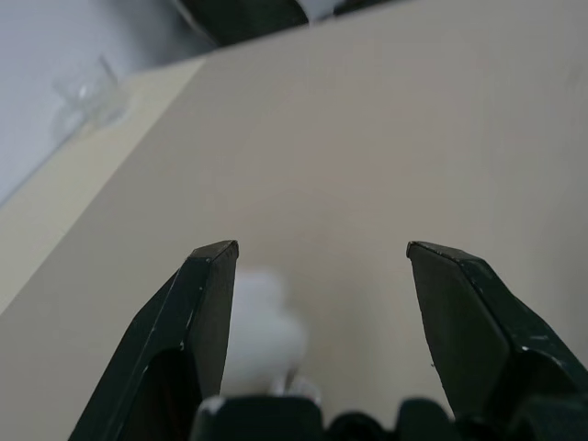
1. Depth to point (156, 318), please.
2.5in
2. the depth at point (164, 336)?
2.4in
3. What is the depth value of point (47, 275)?
13.9in
4. Tell me the distance from the viewpoint to point (420, 288).
3.8in
5. Camera distance of point (443, 368)?
3.1in
6. What distance separates point (164, 336) from point (145, 310)?
0.3in
7. How far is point (118, 29) from where the picture was taken?
30.9in
8. Estimate how far from the lens point (145, 310) is.
2.5in
